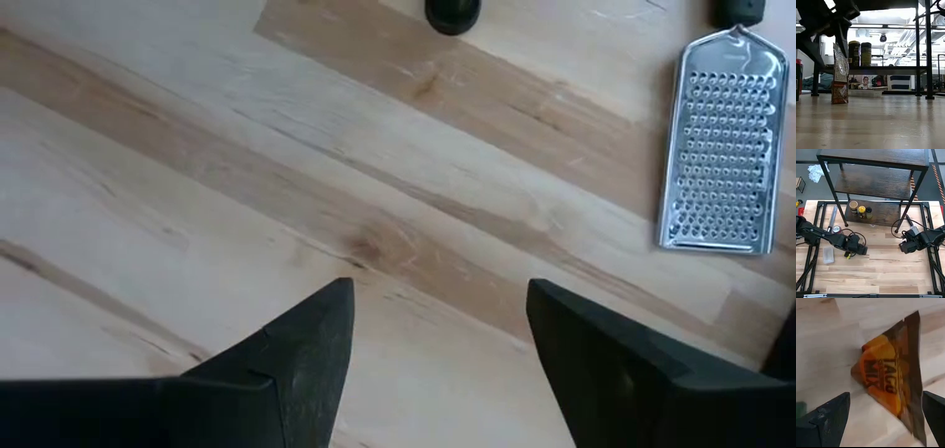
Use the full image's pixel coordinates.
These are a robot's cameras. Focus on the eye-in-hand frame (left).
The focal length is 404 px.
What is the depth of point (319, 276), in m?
0.222
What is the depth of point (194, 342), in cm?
22.4
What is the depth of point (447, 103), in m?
0.218
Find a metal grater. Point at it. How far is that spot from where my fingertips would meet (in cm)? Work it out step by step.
Where the fingertips would meet: pixel (445, 295), depth: about 10.9 cm
Metal grater: pixel (720, 144), depth: about 21.1 cm
Ahead = object depth - fingertip depth = 21.1 - 10.9 = 10.2 cm
Right of the fingertips: about 15.6 cm
Down from the fingertips: about -6.2 cm
Straight-line distance = sqrt(ahead^2 + right^2 + down^2) = sqrt(10.2^2 + 15.6^2 + (-6.2)^2) = 19.6 cm
